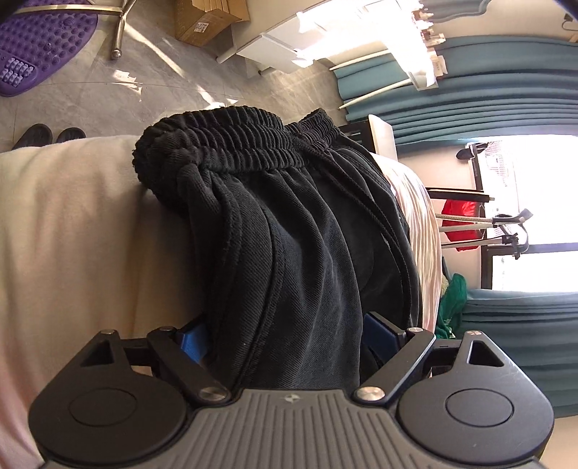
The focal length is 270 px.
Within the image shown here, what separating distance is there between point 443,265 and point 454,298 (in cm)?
25.8

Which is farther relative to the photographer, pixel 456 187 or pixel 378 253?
pixel 456 187

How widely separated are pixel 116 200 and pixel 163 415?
0.138 m

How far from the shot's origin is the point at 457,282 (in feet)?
5.607

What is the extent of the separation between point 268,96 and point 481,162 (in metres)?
1.712

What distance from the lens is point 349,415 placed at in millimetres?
54

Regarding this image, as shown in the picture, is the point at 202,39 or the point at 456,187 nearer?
the point at 202,39

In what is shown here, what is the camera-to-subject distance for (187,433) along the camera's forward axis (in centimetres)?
4.6

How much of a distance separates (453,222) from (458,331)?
997 millimetres

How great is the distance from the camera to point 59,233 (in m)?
0.108

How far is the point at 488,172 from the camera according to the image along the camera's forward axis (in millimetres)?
1727

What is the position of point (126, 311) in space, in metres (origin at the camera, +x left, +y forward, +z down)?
(0.097, 0.135, 0.034)

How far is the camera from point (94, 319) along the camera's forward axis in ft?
0.394

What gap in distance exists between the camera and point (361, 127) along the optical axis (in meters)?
1.297

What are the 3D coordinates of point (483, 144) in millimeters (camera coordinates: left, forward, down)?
(-1540, 1686, -889)

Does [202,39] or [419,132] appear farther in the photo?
[419,132]

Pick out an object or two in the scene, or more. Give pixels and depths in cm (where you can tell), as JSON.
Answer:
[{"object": "bed", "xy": [72, 231], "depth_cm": 11.4}, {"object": "black trousers", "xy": [289, 253]}, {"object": "ribbed waistband", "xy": [224, 152]}]

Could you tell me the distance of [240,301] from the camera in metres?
0.130
